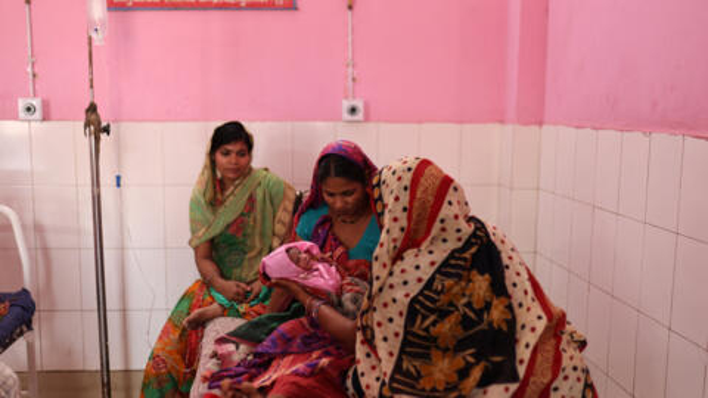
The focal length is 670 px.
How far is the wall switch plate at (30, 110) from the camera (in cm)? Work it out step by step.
Edges: (17, 108), (42, 108)
Actual size ≈ 11.9 cm
Size in the image = 42 − 17 = 25 px
Depth = focal length × actual size / size in the image = 670 × 11.9 / 25 = 318.9 cm
